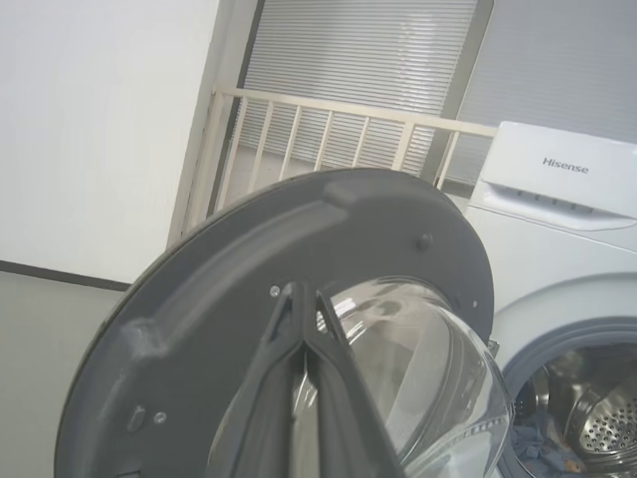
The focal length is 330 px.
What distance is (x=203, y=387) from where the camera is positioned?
0.626ft

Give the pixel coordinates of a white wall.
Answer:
[35, 120]

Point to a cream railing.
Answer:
(361, 142)

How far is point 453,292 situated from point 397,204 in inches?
4.98

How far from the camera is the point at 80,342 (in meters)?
0.887

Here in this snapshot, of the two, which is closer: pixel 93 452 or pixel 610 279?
pixel 93 452

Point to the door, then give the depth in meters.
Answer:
(207, 319), 0.180 meters

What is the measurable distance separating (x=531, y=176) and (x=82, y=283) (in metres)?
1.362

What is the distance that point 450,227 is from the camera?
29.2cm

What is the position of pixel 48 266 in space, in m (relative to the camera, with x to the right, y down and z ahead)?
(-0.944, 0.098, 1.101)

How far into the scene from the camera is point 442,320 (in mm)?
260

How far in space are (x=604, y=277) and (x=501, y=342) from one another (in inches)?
5.76

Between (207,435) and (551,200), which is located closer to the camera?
(207,435)

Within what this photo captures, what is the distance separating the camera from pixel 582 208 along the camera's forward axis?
38.7 cm

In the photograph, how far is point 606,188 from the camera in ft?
1.240

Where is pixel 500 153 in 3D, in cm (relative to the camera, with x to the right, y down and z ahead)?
(23.8, -11.2, 42.2)

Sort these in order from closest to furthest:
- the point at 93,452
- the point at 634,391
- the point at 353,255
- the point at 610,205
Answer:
the point at 93,452 → the point at 353,255 → the point at 610,205 → the point at 634,391

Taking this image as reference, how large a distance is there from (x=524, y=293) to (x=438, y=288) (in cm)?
19.3

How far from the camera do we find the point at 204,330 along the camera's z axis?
181 mm

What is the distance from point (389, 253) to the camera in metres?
0.253
